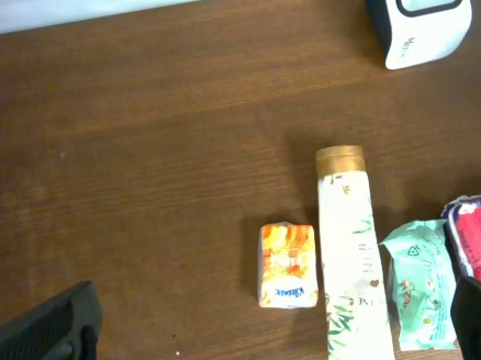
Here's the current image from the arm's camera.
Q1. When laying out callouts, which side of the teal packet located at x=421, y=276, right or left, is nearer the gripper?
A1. left

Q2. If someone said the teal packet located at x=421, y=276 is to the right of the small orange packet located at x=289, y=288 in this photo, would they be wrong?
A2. no

